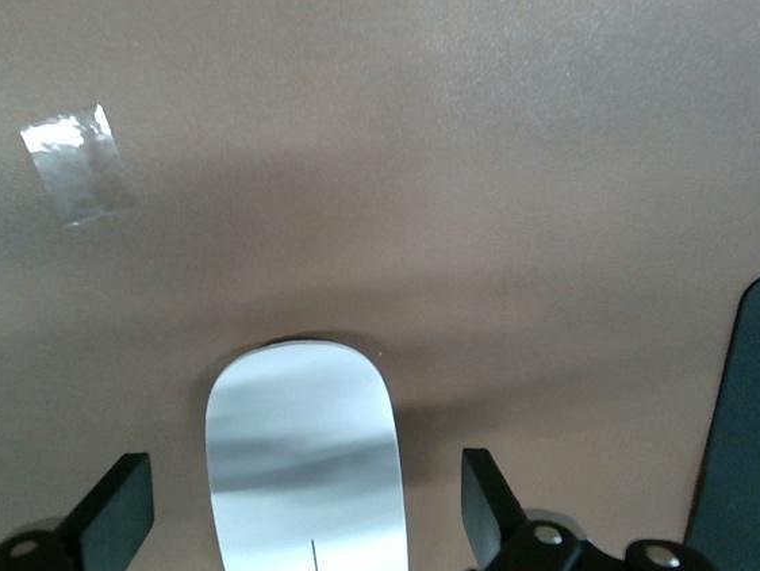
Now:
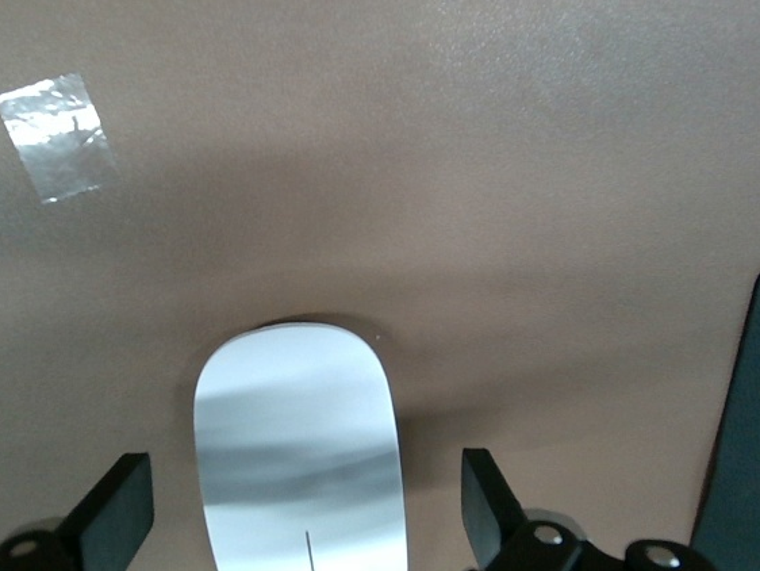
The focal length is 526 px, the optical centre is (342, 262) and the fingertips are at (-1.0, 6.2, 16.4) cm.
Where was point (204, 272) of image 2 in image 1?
[215, 292]
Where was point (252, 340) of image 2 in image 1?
[259, 357]
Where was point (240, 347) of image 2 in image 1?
[248, 363]
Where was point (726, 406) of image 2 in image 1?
[715, 416]
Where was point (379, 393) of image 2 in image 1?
[380, 405]
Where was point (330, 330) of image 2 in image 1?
[333, 347]
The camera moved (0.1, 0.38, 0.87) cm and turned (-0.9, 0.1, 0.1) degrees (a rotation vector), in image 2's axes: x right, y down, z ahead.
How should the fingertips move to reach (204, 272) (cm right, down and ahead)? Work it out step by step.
In image 1: (215, 292)
Lens distortion: small
Without the rotation = (215, 292) rotated by (0.9, -0.1, -0.1) degrees = (214, 284)
Parallax in y = 284 - 272 = 12 px
Pixels from centre = 284 - 262 = 22 px
Depth = (focal length * move down - pixels from centre * move ahead) / parallax = (526 * 0.38 - 22 * 0.87) / 12 = (199.88 - 19.14) / 12 = 180.74 / 12 = 15.1 cm
Right of the camera = (x - centre x) * depth / focal length = (204 - 342) * 15.1 / 526 = -4.0 cm
Down from the camera = (y - centre y) * depth / focal length = (272 - 262) * 15.1 / 526 = 0.3 cm
Offset = (right, down, depth) - fingertips = (-4.0, 0.3, 15.1) - (-1.0, 6.2, 16.4) = (-3.0, -5.9, -1.3) cm
Would closing now pinch that exact spot? no
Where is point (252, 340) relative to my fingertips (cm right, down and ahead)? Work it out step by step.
In image 1: (259, 357)
Lens distortion: small
Without the rotation = (259, 357) rotated by (0.9, -0.1, -0.1) degrees = (258, 349)
Parallax in y = 349 - 340 = 9 px, too small to triangulate
Estimated depth ≈ 15.0 cm
Right of the camera = (x - centre x) * depth / focal length = (252 - 342) * 15.0 / 526 = -2.6 cm
Down from the camera = (y - centre y) * depth / focal length = (340 - 262) * 15.0 / 526 = 2.2 cm
Offset = (right, down, depth) - fingertips = (-2.6, 2.2, 15.0) - (-1.0, 6.2, 16.4) = (-1.6, -4.0, -1.4) cm
Would closing now pinch that exact spot? no
